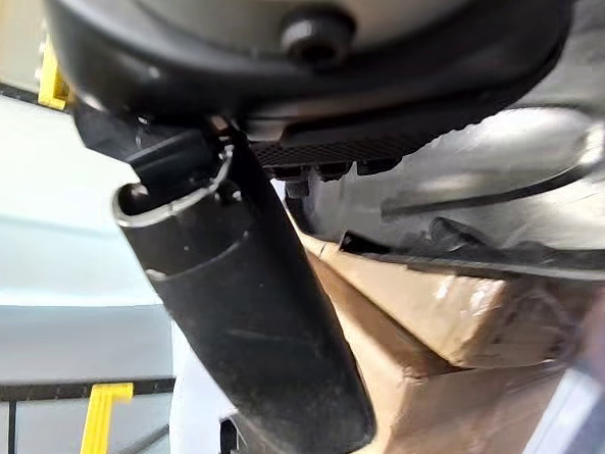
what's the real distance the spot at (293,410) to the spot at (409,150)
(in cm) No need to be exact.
~7 centimetres
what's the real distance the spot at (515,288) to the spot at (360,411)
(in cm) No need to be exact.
~14 centimetres
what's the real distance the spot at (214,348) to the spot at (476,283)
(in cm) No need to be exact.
~16 centimetres
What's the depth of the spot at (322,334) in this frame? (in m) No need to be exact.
~0.06 metres
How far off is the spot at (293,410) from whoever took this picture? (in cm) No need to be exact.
~7 centimetres
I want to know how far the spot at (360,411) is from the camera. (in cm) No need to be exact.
~7 centimetres
